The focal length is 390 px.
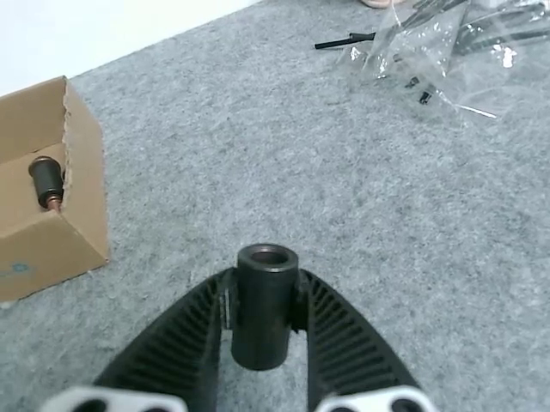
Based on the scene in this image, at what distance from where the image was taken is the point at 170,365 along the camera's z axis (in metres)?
0.085

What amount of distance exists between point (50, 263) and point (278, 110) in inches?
7.38

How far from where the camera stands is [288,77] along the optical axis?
0.330 m

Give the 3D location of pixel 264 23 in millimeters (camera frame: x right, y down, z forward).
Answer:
(-21, -188, 398)

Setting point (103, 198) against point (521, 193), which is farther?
point (103, 198)

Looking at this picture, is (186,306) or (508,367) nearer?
(186,306)

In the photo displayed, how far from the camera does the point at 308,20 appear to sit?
1.268 feet

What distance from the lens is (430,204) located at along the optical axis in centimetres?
22.3

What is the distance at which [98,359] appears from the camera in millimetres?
199

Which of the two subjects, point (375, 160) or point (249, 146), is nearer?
point (375, 160)

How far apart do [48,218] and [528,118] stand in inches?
11.47

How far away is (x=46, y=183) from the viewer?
269 millimetres

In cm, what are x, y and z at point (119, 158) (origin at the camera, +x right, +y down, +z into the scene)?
(-12.8, -3.7, 30.1)

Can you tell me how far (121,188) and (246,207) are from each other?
0.099m

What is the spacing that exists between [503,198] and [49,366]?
10.25 inches

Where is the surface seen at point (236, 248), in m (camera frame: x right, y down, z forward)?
(-0.028, 0.025, 0.227)

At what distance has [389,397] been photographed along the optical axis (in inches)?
3.00

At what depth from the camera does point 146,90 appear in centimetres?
35.7

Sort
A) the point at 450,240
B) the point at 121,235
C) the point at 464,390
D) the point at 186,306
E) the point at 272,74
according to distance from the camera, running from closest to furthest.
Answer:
the point at 186,306, the point at 464,390, the point at 450,240, the point at 121,235, the point at 272,74

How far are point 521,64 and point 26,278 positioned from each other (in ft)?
1.161

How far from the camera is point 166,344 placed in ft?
0.300

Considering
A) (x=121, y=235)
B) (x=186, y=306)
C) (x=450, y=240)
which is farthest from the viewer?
(x=121, y=235)

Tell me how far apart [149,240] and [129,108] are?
0.512 feet
